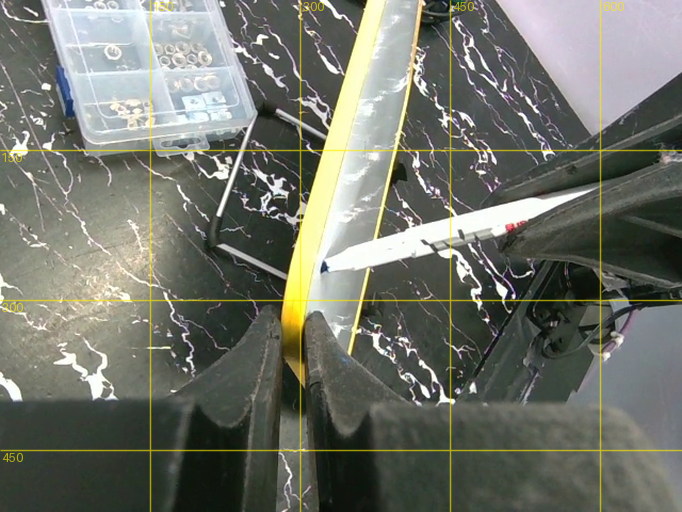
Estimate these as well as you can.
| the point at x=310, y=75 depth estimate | 0.47 m |
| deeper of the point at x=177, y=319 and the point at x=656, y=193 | the point at x=177, y=319 |
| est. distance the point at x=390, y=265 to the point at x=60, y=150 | 0.31 m |
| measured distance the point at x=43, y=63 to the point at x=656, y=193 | 0.39 m |
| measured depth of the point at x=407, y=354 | 0.45 m |
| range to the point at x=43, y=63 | 0.33 m |
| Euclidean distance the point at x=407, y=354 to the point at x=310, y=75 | 0.30 m |
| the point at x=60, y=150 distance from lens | 0.32 m |
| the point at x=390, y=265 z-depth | 0.46 m |
